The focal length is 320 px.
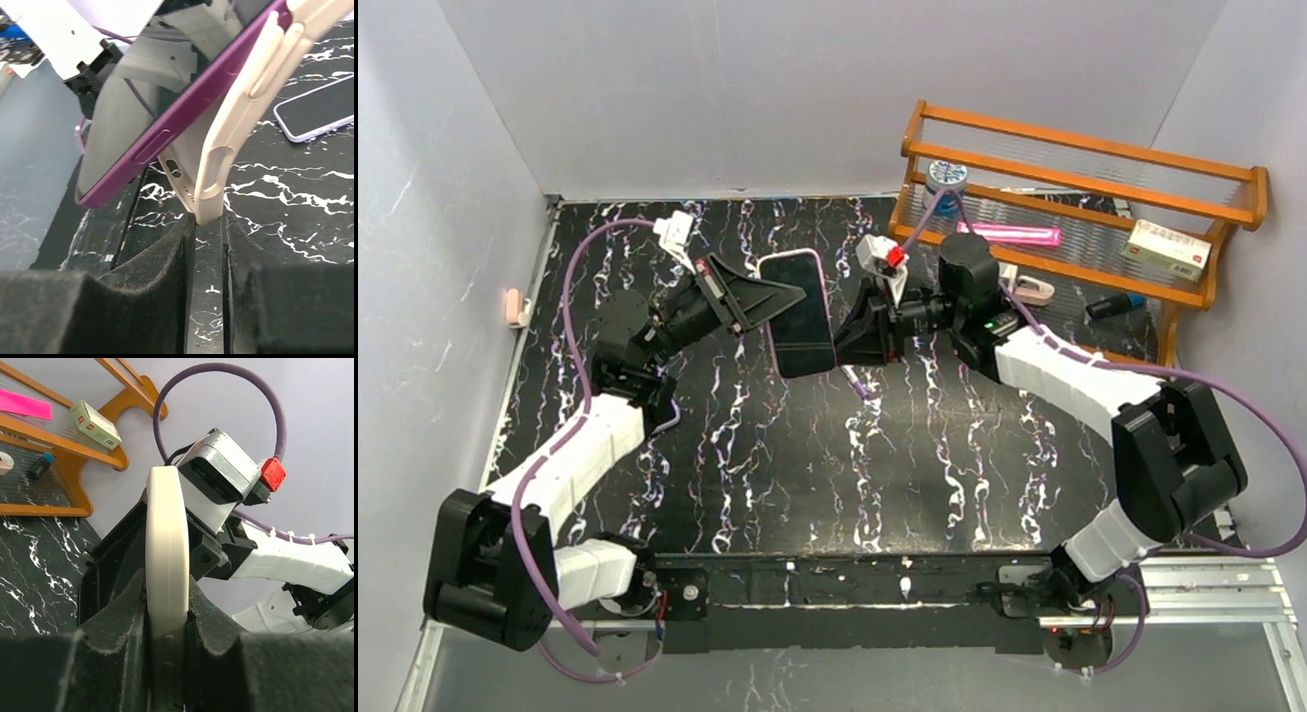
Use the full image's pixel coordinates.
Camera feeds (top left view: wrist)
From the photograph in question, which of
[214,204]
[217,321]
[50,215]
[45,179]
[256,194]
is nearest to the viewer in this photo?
[214,204]

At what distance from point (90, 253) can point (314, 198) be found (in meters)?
0.298

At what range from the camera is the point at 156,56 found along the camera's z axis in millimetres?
103

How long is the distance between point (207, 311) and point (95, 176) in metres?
0.283

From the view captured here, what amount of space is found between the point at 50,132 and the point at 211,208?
1.869 feet

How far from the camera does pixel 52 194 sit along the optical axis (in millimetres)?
530

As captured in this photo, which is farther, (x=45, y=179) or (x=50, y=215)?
(x=45, y=179)

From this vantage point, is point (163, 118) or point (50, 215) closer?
point (163, 118)

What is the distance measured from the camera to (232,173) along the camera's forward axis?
0.436 metres

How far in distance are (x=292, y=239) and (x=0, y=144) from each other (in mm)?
576

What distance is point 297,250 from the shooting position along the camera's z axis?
34.5cm

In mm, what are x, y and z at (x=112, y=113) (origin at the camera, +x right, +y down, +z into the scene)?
(-22, -23, 118)

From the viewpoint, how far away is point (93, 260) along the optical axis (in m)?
0.434

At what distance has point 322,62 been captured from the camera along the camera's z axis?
0.502m

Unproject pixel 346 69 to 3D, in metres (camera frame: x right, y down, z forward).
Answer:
(0.270, -0.174, 0.478)

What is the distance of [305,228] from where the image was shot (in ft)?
1.168

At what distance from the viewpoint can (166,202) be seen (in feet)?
1.463
